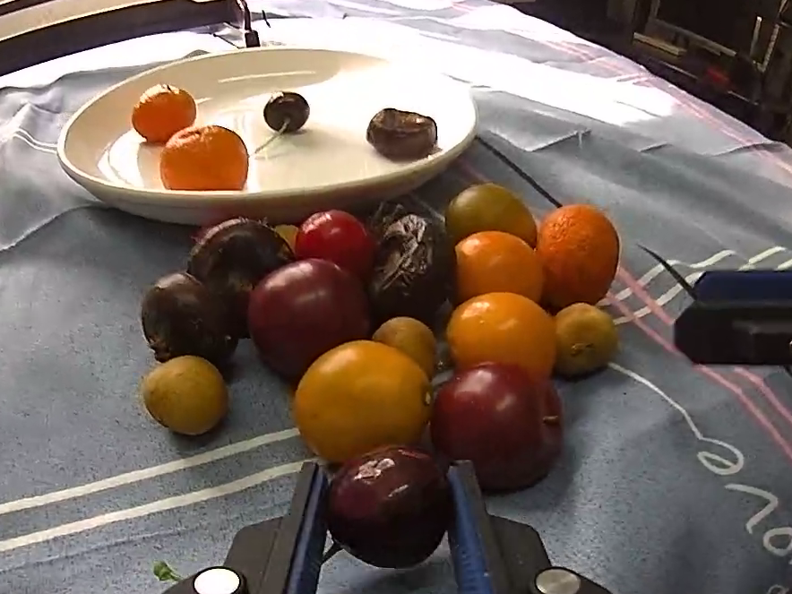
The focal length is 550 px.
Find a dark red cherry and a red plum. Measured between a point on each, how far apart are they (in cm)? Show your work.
Dark red cherry: at (389, 514), depth: about 11.0 cm
Red plum: at (495, 425), depth: about 14.6 cm
Offset in the image plane: about 3.2 cm
Depth offset = 14.6 - 11.0 = 3.6 cm
Straight-line distance = sqrt(offset in the image plane^2 + depth offset^2) = sqrt(3.2^2 + 3.6^2) = 4.8 cm
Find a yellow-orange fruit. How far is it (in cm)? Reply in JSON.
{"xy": [362, 400], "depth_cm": 14.9}
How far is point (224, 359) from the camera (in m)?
0.181
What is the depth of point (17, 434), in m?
0.166
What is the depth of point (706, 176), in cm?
35.6
